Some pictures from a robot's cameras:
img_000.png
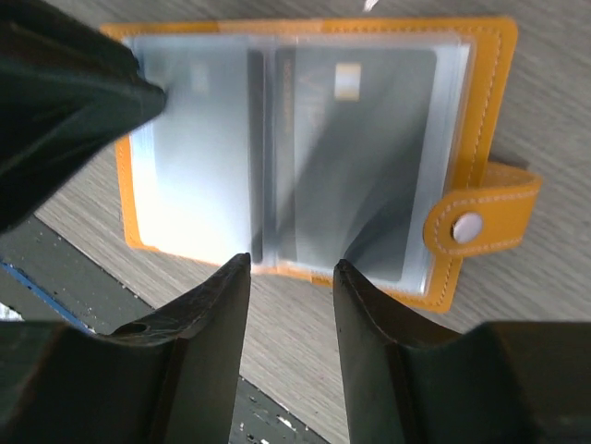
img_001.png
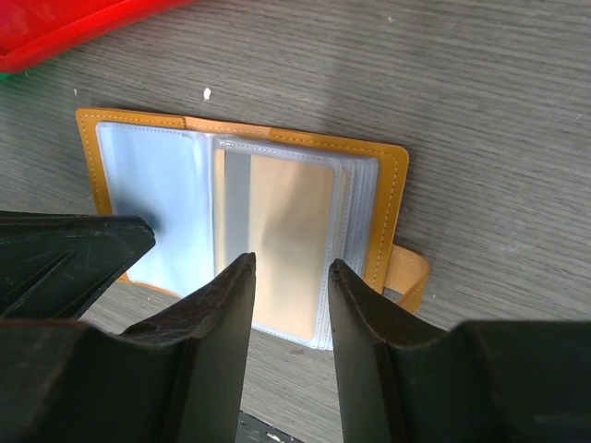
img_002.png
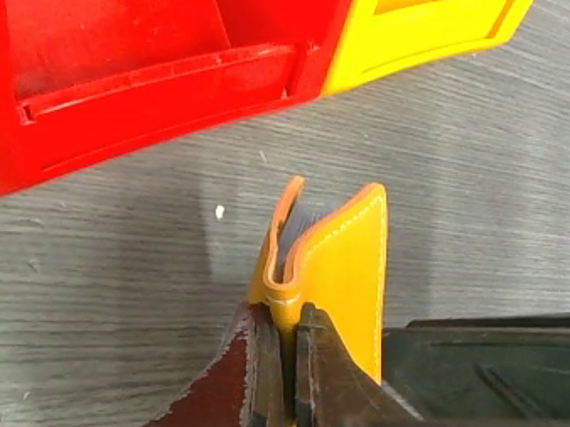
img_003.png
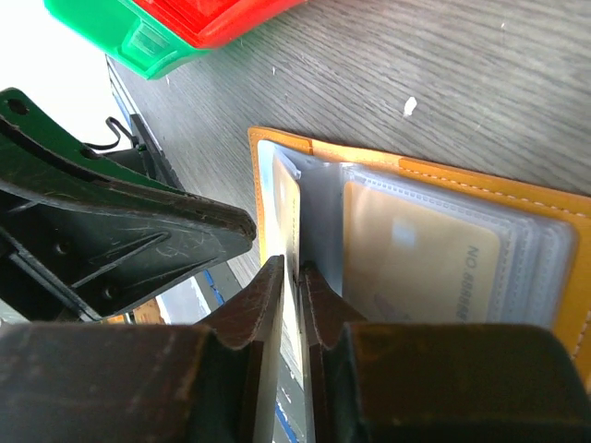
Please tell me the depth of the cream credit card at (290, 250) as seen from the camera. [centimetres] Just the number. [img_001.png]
16.0
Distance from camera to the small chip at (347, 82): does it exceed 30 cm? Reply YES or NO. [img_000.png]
NO
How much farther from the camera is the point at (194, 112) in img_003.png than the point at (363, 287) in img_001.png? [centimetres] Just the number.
16.9
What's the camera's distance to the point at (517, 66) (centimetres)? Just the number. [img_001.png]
11.6
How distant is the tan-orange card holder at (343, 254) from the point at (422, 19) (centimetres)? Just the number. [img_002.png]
13.4
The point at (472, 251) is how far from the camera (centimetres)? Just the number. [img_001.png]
14.3
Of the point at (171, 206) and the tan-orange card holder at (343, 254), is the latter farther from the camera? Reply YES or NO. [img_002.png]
NO
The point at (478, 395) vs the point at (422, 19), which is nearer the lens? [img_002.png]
point at (478, 395)
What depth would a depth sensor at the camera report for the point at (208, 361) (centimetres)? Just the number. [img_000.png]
8.0
